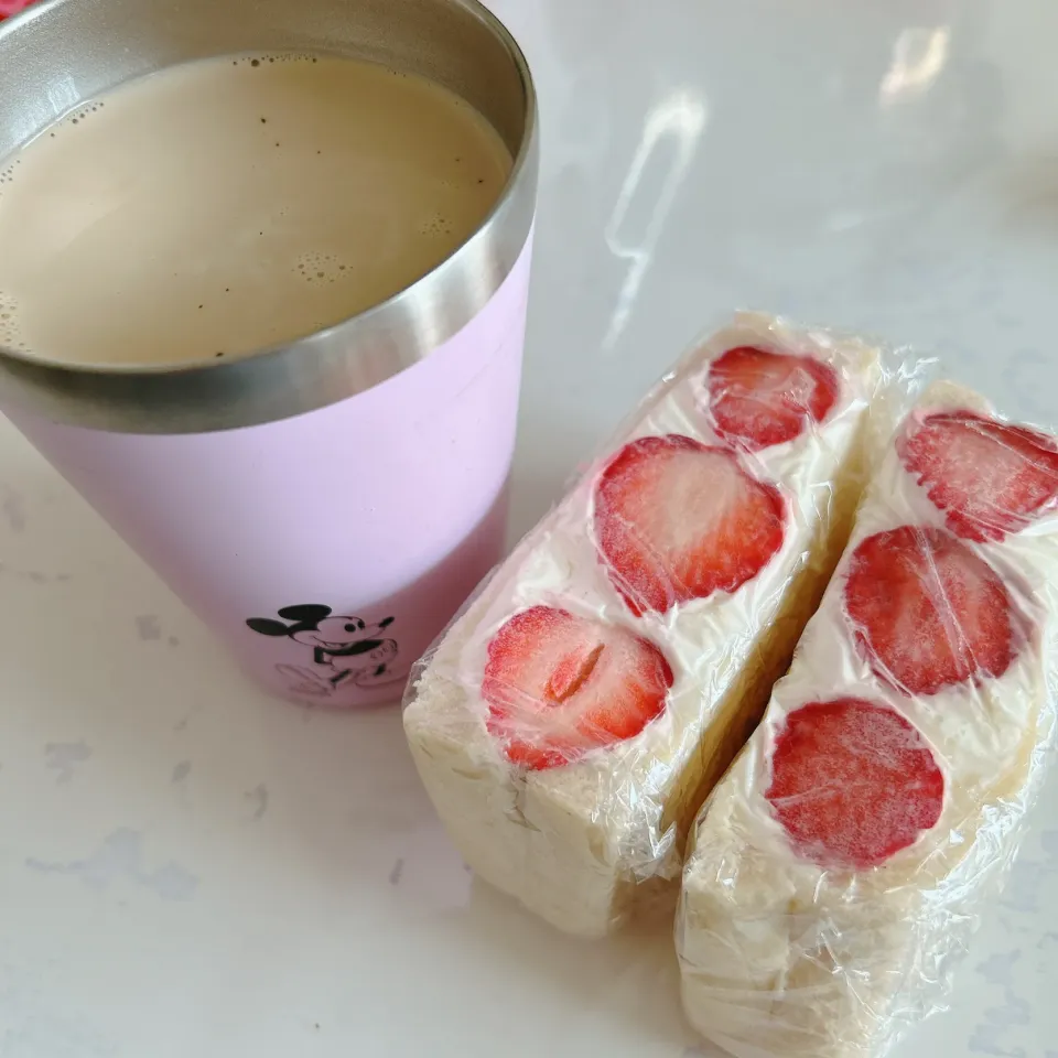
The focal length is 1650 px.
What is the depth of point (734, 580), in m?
0.269
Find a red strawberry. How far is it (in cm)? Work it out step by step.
Position in the image: (570, 686)
Opposite edges: (482, 694), (671, 675)
Size in the image = sqrt((671 - 482)^2 + (694 - 675)^2) = 190 px
True size ≈ 3.0 cm
Depth = focal length * true size / size in the image = 1650 * 3.0 / 190 = 26.1 cm
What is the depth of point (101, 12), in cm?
27.1
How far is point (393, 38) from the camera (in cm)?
27.7
